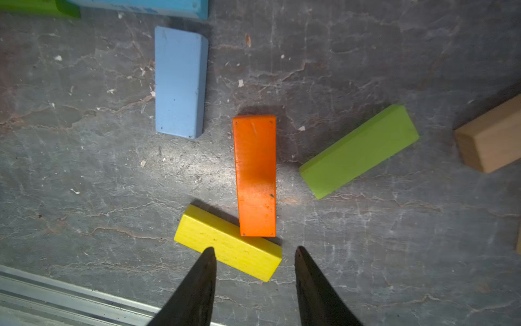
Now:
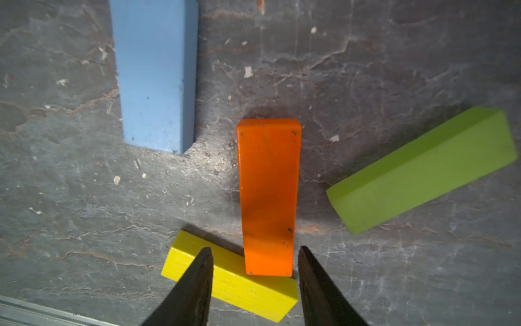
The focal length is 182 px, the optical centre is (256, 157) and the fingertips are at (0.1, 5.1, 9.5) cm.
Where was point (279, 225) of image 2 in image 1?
[264, 192]
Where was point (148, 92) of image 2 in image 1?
[175, 95]
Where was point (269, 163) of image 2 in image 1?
[255, 144]
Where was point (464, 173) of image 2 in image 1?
[386, 149]
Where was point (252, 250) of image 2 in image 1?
[244, 214]
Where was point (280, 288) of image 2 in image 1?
[267, 247]
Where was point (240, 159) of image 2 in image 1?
[235, 142]
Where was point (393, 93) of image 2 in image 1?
[338, 96]
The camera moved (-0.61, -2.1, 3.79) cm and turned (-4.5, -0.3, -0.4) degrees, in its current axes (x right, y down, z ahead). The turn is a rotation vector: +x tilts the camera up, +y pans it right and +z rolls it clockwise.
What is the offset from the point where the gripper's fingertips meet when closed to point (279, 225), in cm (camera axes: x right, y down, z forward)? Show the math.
Match in image 1: (264, 192)
Lens distortion: small
Without the rotation = (264, 192) rotated by (4.5, 0.3, 0.4) degrees = (265, 177)
Disparity in y = 177 − 225 = -48 px
Pixels from centre = 177 − 157 = 20 px
Depth = (focal length × move down − pixels from centre × move ahead) ÷ disparity = (182 × (-2.1) − 20 × 3.79) ÷ (-48) = (-382.2 − 75.8) ÷ (-48) = -458 ÷ (-48) = 9.5 cm
Right of the camera ≈ 1.2 cm
Down from the camera ≈ 3.3 cm
From the fingertips = (right, down, depth) − fingertips = (1.2, 3.3, 9.5) − (0.1, 5.1, 9.5) = (1.1, -1.8, 0.0) cm
Between the fingers? maybe
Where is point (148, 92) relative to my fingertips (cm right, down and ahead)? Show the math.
Match in image 1: (175, 95)
Lens distortion: small
Without the rotation = (175, 95) rotated by (4.5, 0.3, 0.4) degrees = (174, 78)
Disparity in x = 174 − 148 = 26 px
Pixels from centre = 174 − 256 = -82 px
Depth = (focal length × move right − pixels from centre × move ahead) ÷ disparity = (182 × (-0.61) − (-82) × 3.79) ÷ 26 = (-111.02 − (-310.78)) ÷ 26 = 199.76 ÷ 26 = 7.7 cm
Right of the camera ≈ -4.6 cm
Down from the camera ≈ -2.6 cm
From the fingertips = (right, down, depth) − fingertips = (-4.6, -2.6, 7.7) − (0.1, 5.1, 9.5) = (-4.7, -7.7, -1.8) cm
Between the fingers? no
